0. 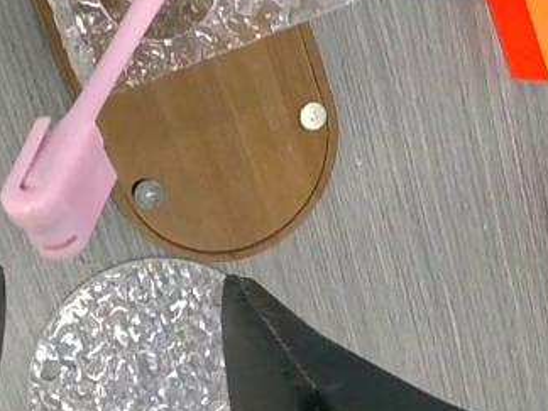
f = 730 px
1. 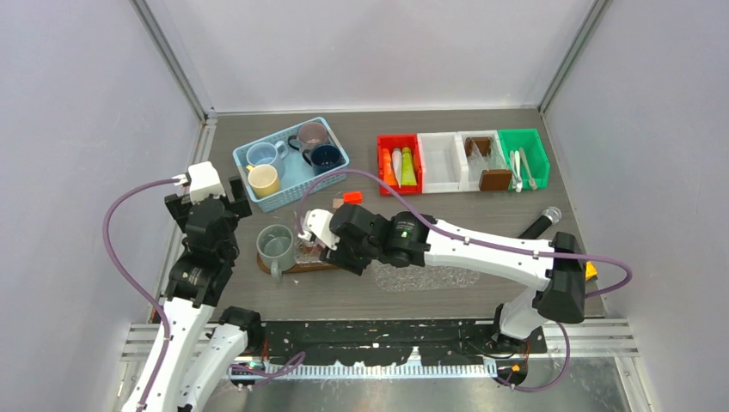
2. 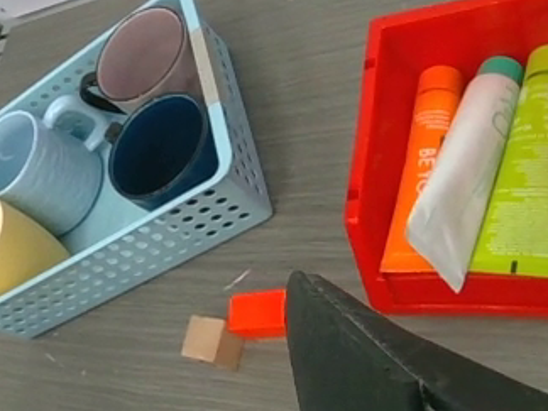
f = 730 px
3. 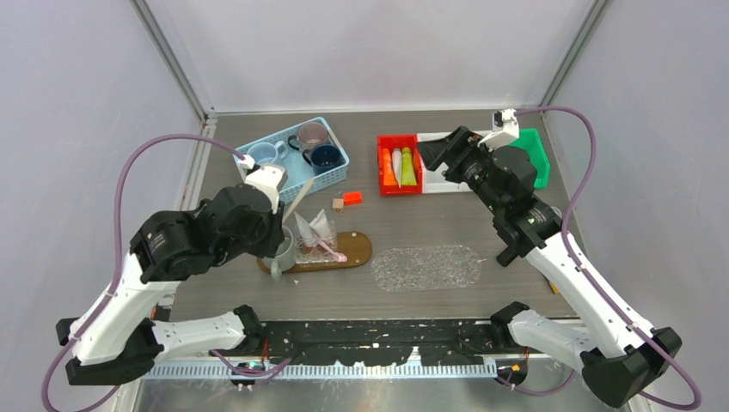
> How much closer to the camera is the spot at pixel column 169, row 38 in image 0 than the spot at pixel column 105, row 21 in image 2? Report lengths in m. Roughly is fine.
0.59 m
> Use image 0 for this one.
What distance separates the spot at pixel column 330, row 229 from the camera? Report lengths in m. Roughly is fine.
0.36 m
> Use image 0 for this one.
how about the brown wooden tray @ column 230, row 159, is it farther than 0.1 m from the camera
yes
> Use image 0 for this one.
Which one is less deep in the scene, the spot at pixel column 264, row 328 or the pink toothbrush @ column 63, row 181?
the spot at pixel column 264, row 328
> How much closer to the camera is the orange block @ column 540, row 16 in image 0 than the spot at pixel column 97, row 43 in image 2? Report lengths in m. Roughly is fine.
0.28 m
